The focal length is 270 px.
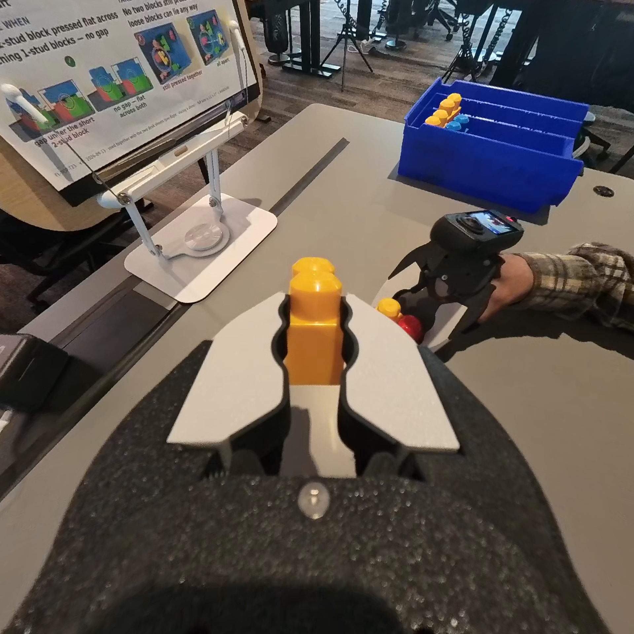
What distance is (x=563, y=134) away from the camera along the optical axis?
1.688ft

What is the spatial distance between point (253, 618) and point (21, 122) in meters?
0.334

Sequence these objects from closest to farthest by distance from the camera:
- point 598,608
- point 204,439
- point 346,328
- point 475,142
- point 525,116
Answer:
point 204,439 → point 346,328 → point 598,608 → point 475,142 → point 525,116

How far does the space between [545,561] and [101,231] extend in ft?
4.456

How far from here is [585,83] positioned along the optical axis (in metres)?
1.297

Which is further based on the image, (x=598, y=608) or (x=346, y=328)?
(x=598, y=608)

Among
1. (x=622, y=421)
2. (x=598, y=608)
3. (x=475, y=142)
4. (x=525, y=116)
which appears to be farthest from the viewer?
(x=525, y=116)

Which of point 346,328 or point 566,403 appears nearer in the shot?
point 346,328

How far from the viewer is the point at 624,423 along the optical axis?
30.1 centimetres

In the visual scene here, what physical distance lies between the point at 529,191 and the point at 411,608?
0.603m

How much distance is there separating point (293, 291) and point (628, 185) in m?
0.788

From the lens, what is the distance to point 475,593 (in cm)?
4.0

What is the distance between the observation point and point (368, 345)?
0.307ft

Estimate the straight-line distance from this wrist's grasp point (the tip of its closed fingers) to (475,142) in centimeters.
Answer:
47.5

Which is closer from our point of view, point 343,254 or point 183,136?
point 183,136

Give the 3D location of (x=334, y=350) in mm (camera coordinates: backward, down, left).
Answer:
(-134, 17, -9)

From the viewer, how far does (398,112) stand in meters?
2.255

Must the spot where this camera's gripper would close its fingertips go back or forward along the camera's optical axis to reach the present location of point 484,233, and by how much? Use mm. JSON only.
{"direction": "forward", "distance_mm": 81}

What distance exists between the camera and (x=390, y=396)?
0.075 m

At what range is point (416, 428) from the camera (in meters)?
0.067

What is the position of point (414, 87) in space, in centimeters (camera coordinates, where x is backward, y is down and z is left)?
(-250.8, -216.3, -92.3)

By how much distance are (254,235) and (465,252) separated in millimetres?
341

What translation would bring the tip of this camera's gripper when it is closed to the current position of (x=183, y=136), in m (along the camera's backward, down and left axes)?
(-0.161, -0.197, 0.152)

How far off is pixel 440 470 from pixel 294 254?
40.9 cm

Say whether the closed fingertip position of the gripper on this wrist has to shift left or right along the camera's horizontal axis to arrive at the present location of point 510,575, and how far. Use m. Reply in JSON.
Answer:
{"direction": "right", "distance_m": 0.031}

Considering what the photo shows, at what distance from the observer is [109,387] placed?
0.326 meters

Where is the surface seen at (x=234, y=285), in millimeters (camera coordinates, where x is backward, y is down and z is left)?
(-406, -49, 126)
